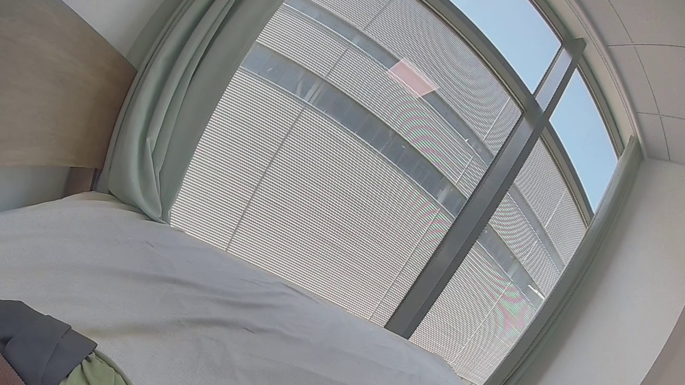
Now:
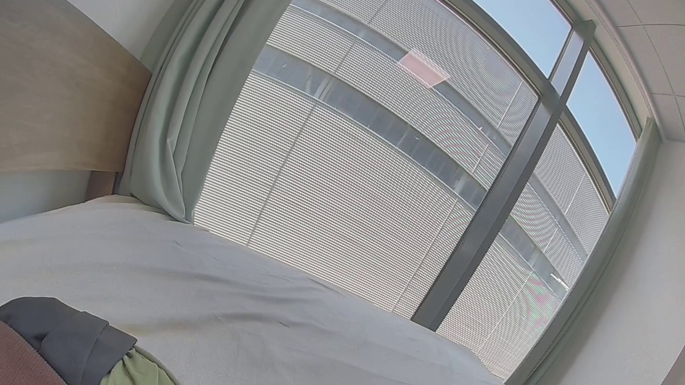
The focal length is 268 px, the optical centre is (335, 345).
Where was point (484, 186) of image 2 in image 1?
[465, 196]
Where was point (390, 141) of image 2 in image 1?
[371, 149]
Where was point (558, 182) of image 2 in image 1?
[538, 195]
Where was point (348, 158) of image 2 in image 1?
[328, 164]
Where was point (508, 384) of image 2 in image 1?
out of view
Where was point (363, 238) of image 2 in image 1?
[339, 245]
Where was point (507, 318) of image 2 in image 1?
[480, 328]
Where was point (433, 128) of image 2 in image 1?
[415, 138]
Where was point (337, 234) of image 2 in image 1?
[313, 240]
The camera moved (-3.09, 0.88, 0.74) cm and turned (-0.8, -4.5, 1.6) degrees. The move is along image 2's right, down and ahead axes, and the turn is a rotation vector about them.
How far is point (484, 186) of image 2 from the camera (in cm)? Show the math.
Match in image 1: (465, 196)
Lens distortion: too large to triangulate
Depth: about 123.4 cm
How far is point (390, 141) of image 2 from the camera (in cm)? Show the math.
Match in image 1: (371, 149)
Lens distortion: too large to triangulate
Depth: about 101.7 cm
